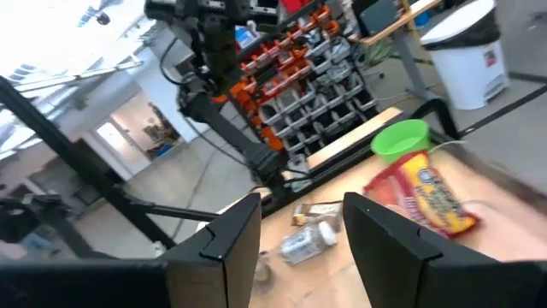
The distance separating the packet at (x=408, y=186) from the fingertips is 33 centimeters.
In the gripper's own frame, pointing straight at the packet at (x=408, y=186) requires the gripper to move down.
